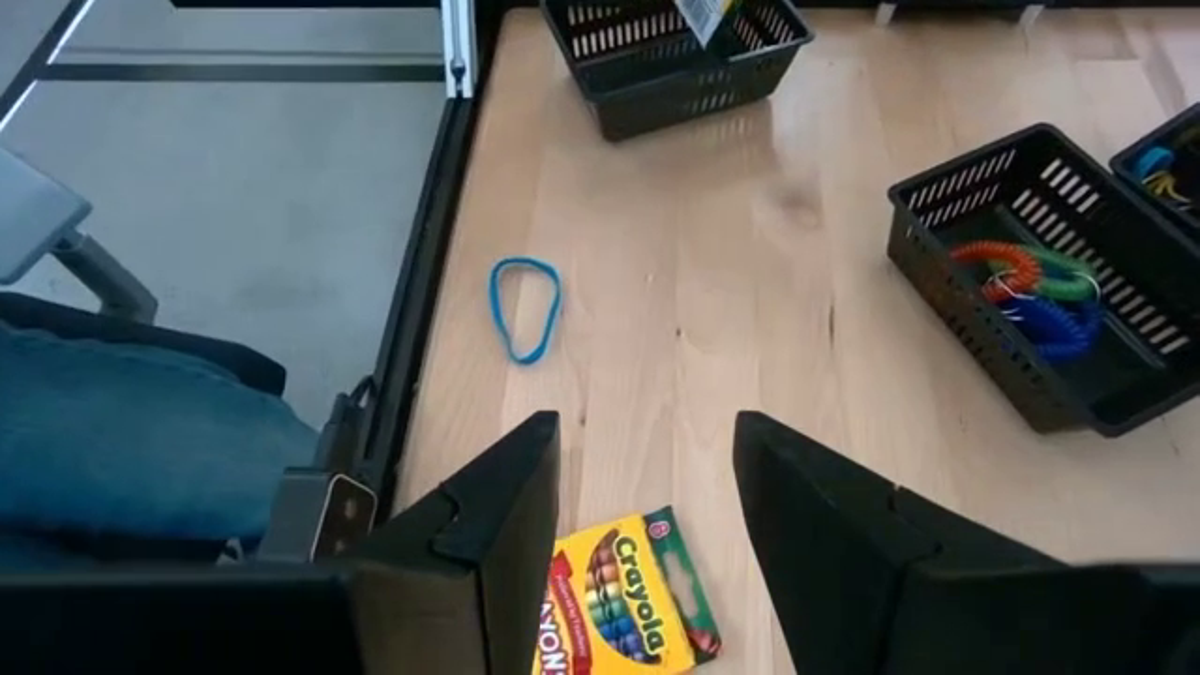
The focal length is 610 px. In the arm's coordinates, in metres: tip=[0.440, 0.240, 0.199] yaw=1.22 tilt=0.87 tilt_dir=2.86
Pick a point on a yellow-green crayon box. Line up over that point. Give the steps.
Yellow-green crayon box: at (627, 621)
Where the gripper would land: (654, 580)
Gap right in the image ≈ -0.013 m
Gap up in the image ≈ -0.017 m
Image right, in the arm's axes = (cos(yaw), sin(yaw)) = (cos(1.22), sin(1.22)) = (0.344, 0.939)
Image up, in the arm's axes = (-sin(yaw), cos(yaw)) = (-0.939, 0.344)
Move = gap right × image right + gap up × image up = -0.013 × (0.344, 0.939) + (-0.017) × (-0.939, 0.344) = (0.011, -0.018) m
Goal = tip + move = (0.440, 0.240) + (0.011, -0.018) = (0.451, 0.222) m
Length of the move = √(0.011² + (-0.018)²) = 0.021 m
Lined up to begin with (within 0.02 m)? 0.021 ≥ 0.02, so no
